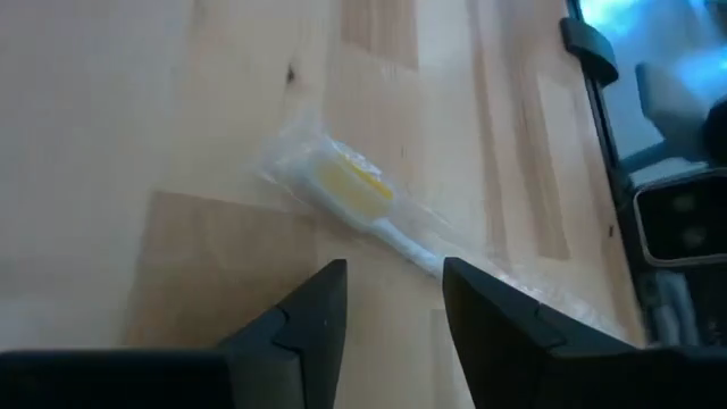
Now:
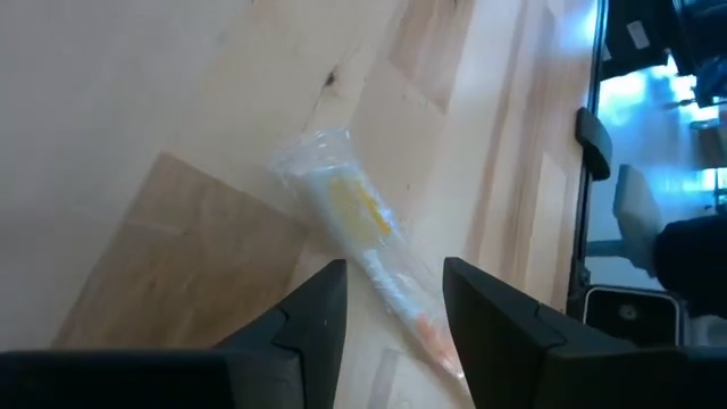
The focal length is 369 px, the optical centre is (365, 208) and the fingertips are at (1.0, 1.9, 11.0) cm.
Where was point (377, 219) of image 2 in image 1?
[374, 186]
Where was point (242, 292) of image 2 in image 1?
[268, 295]
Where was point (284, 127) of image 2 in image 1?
[259, 131]
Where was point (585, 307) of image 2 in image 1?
[636, 212]
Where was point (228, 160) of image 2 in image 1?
[216, 178]
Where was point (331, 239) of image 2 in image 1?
[337, 219]
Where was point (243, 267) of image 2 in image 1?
[261, 272]
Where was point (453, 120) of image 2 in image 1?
[429, 79]
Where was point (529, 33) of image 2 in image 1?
out of view
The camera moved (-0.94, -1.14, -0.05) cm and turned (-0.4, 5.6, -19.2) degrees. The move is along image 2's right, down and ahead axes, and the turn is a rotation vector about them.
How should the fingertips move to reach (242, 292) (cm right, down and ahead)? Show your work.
In image 1: (268, 295)
Lens distortion: small
Without the rotation = (268, 295) rotated by (0.4, -5.6, 19.2) degrees = (205, 251)
Parallax in y = 251 − 292 = -41 px
Pixels from centre = 251 − 208 = 43 px
Depth = (focal length × move down − pixels from centre × move ahead) ÷ parallax = (369 × (-1.14) − 43 × (-0.05)) ÷ (-41) = (-420.66 − (-2.15)) ÷ (-41) = -418.51 ÷ (-41) = 10.2 cm
Right of the camera = (x − centre x) × depth ÷ focal length = (242 − 365) × 10.2 ÷ 369 = -3.4 cm
Down from the camera = (y − centre y) × depth ÷ focal length = (292 − 208) × 10.2 ÷ 369 = 2.3 cm
From the fingertips = (right, down, depth) − fingertips = (-3.4, 2.3, 10.2) − (1.0, 1.9, 11.0) = (-4.4, 0.4, -0.8) cm
Would closing now pinch that exact spot? maybe
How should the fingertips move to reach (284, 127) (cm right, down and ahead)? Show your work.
In image 1: (259, 131)
Lens distortion: small
Without the rotation = (259, 131) rotated by (0.4, -5.6, 19.2) degrees = (252, 88)
Parallax in y = 88 − 127 = -39 px
Pixels from centre = 88 − 208 = -120 px
Depth = (focal length × move down − pixels from centre × move ahead) ÷ parallax = (369 × (-1.14) − (-120) × (-0.05)) ÷ (-39) = (-420.66 − 6) ÷ (-39) = -426.66 ÷ (-39) = 10.9 cm
Right of the camera = (x − centre x) × depth ÷ focal length = (284 − 365) × 10.9 ÷ 369 = -2.4 cm
Down from the camera = (y − centre y) × depth ÷ focal length = (127 − 208) × 10.9 ÷ 369 = -2.4 cm
From the fingertips = (right, down, depth) − fingertips = (-2.4, -2.4, 10.9) − (1.0, 1.9, 11.0) = (-3.4, -4.3, -0.1) cm
Would closing now pinch that exact spot? no
